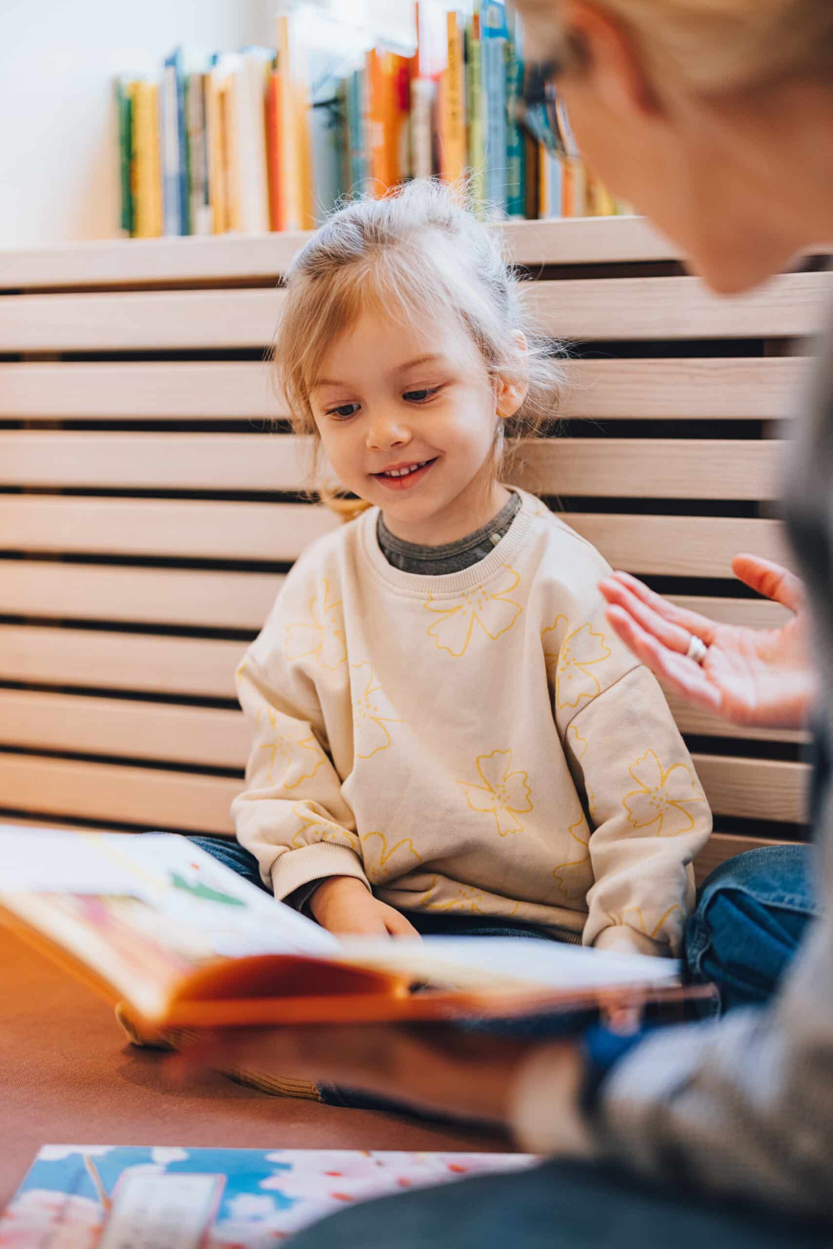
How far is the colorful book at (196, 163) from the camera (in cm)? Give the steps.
Opposite edges: (195, 73), (200, 234)
Actual size ≈ 22.6 cm
Size in pixels = sqrt((200 - 195)^2 + (234 - 73)^2) = 161 px
Focal length ≈ 1210 px
Depth = focal length * actual size / size in pixels = 1210 * 22.6 / 161 = 169.9 cm
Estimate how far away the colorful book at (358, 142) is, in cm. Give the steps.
Opposite edges: (355, 70), (358, 198)
Actual size ≈ 16.5 cm
Size in pixels = sqrt((358 - 355)^2 + (198 - 70)^2) = 128 px
Depth = focal length * actual size / size in pixels = 1210 * 16.5 / 128 = 156.0 cm
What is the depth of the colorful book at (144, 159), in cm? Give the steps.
Opposite edges: (144, 81), (148, 238)
Actual size ≈ 22.7 cm
Size in pixels = sqrt((148 - 144)^2 + (238 - 81)^2) = 157 px
Depth = focal length * actual size / size in pixels = 1210 * 22.7 / 157 = 174.9 cm
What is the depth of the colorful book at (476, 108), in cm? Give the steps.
Opposite edges: (473, 10), (478, 212)
Actual size ≈ 24.6 cm
Size in pixels = sqrt((478 - 473)^2 + (212 - 10)^2) = 202 px
Depth = focal length * actual size / size in pixels = 1210 * 24.6 / 202 = 147.4 cm
